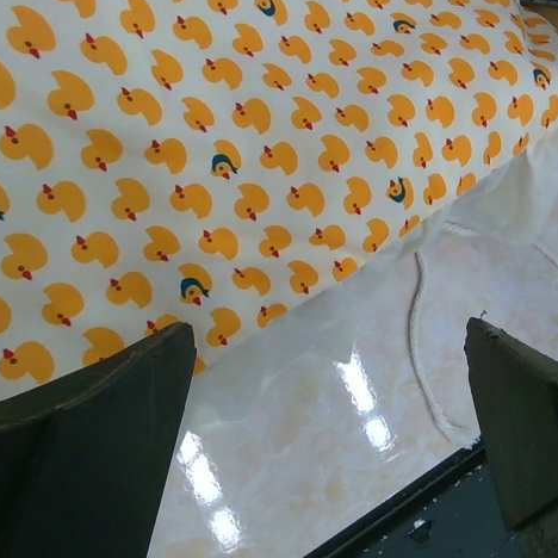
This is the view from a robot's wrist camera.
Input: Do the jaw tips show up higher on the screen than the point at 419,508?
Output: Yes.
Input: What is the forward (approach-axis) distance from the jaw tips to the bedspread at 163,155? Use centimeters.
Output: Still 7.5 centimeters.
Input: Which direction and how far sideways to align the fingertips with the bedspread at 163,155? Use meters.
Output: Approximately 0.067 meters to the left.
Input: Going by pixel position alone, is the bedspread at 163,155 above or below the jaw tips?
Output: In the picture, the bedspread at 163,155 is above the jaw tips.
